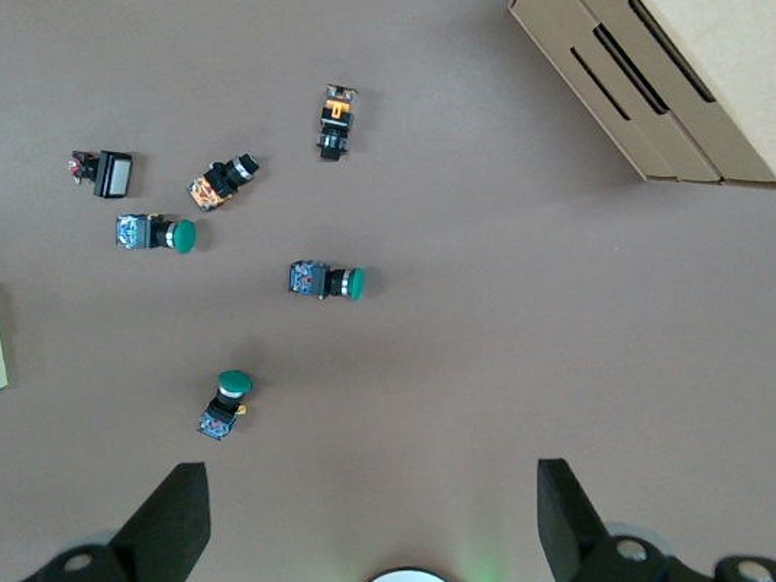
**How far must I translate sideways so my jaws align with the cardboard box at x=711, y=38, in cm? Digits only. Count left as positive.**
-20.6

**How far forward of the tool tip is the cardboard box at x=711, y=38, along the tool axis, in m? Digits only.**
0.212

